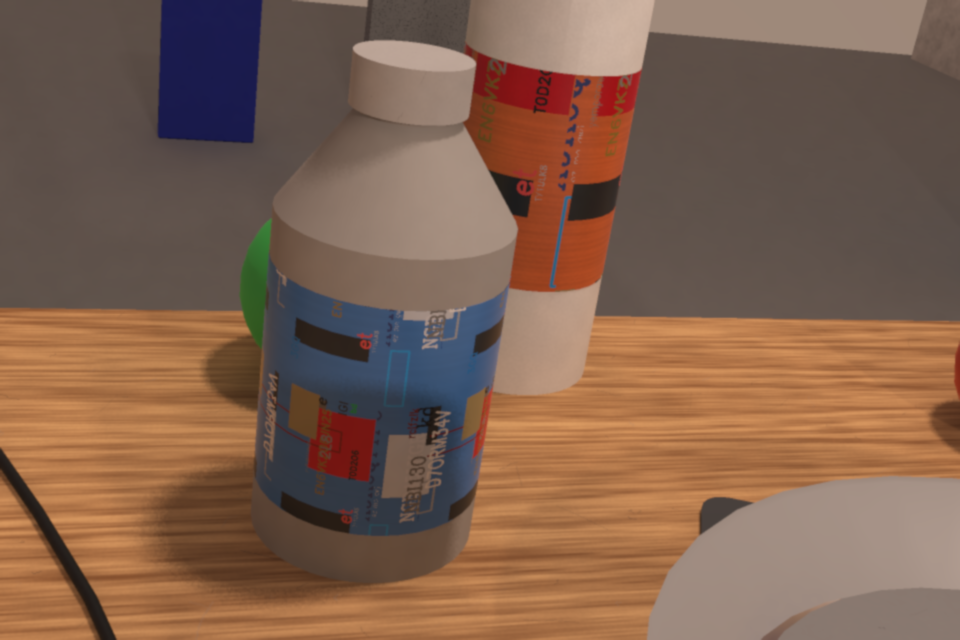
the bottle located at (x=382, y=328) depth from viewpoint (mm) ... 292
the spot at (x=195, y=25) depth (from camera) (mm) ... 2690
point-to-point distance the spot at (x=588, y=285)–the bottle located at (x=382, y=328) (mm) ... 149
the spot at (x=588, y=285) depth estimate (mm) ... 427
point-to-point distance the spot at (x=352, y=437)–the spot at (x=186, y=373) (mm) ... 129
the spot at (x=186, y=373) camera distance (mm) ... 414
